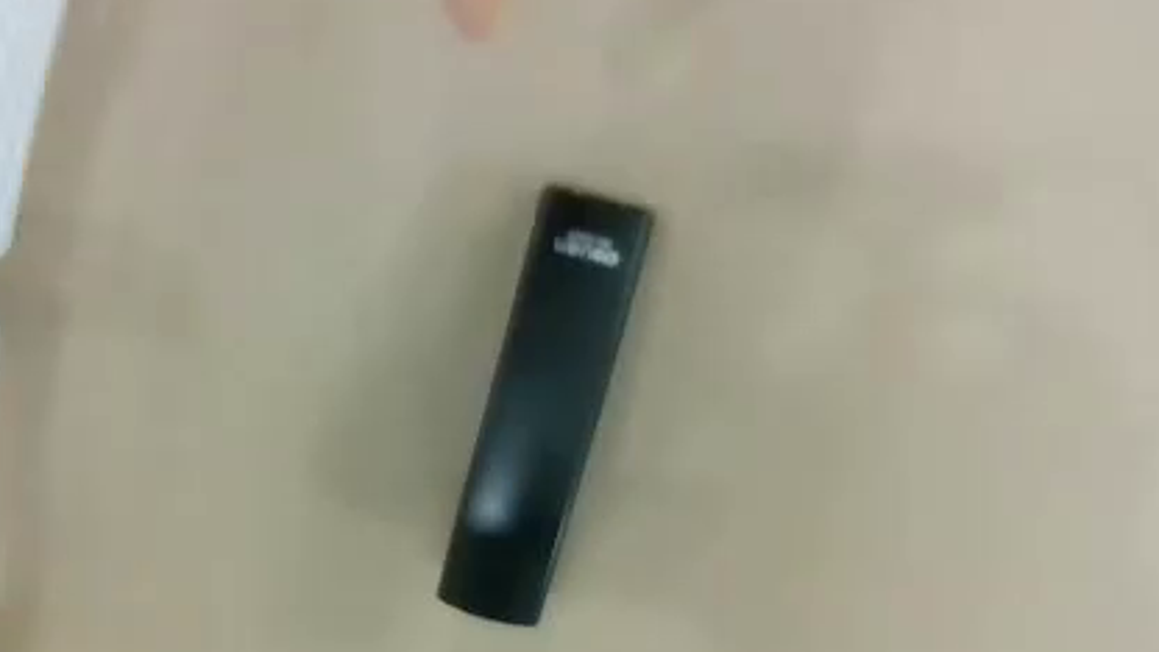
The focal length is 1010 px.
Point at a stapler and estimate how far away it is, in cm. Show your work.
Pixel: (541, 408)
Edge pixels: (489, 620), (600, 197)
Size in pixels = sqrt((600 - 489)^2 + (620 - 197)^2) = 437 px
Physical size: about 10.9 cm
Depth = focal length * physical size / size in pixels = 1010 * 10.9 / 437 = 25.2 cm
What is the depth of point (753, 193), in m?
0.269
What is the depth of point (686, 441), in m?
0.287
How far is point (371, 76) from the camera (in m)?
0.278
